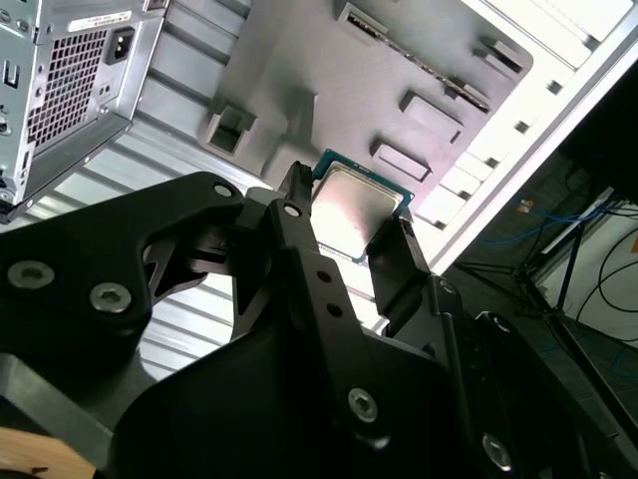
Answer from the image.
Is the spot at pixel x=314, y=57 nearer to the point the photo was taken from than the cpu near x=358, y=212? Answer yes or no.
no
